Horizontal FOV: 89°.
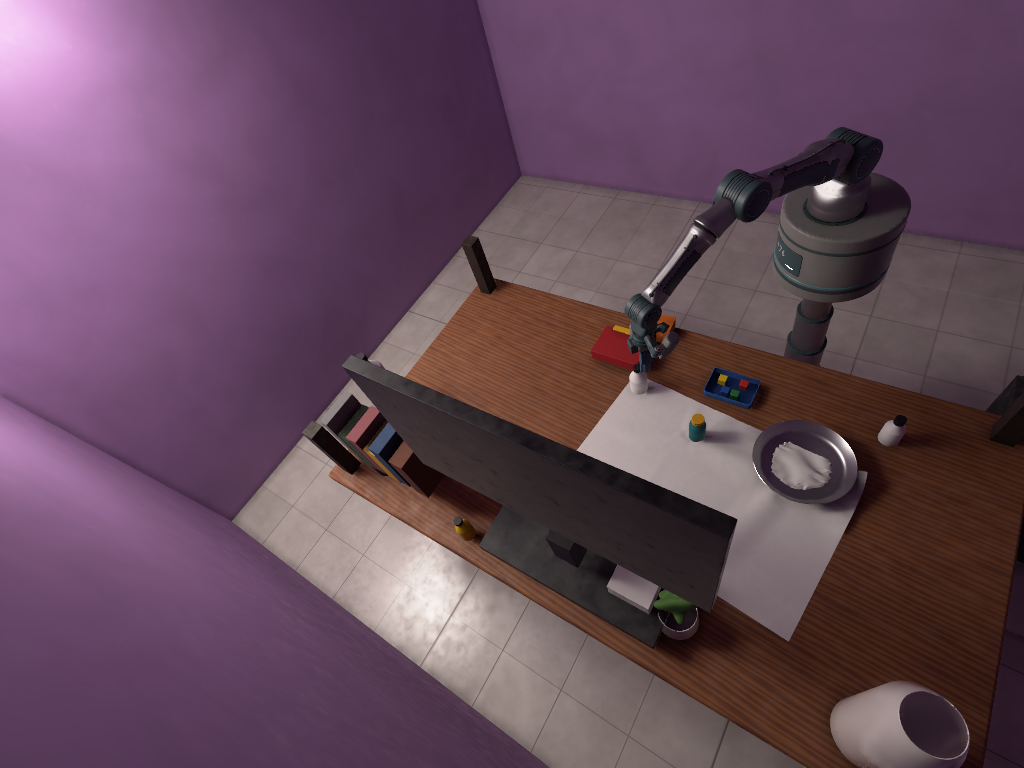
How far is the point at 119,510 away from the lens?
1476 mm

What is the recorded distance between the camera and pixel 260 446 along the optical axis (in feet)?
10.14

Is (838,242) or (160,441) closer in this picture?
(838,242)

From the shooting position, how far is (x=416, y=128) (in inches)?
130.15

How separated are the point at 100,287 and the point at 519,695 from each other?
2446 millimetres

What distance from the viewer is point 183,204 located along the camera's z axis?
234.5 centimetres

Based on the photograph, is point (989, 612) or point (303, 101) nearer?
point (989, 612)

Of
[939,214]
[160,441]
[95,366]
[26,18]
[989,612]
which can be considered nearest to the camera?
[989,612]

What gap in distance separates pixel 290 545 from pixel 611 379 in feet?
6.64

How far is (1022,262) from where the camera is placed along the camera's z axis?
2.80 metres

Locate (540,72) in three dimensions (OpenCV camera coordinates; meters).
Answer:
(0.192, -2.103, 3.547)

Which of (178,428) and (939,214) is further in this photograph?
(939,214)

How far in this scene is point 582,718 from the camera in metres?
2.12

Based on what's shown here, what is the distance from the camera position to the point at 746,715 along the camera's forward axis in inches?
54.96

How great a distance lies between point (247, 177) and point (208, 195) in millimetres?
213

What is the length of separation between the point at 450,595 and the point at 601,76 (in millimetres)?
3200

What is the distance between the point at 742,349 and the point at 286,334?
2.39m

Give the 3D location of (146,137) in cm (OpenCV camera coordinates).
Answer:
(-149.8, -101.0, 215.3)

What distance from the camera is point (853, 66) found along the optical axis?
2600 mm

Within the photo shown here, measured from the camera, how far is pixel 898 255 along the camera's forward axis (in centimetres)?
302.0

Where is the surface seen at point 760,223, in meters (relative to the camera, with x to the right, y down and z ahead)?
(1.619, -1.046, 3.424)

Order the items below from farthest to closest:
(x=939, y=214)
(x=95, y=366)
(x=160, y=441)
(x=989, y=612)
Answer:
(x=939, y=214) > (x=160, y=441) > (x=95, y=366) > (x=989, y=612)

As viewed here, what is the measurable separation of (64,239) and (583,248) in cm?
281.5
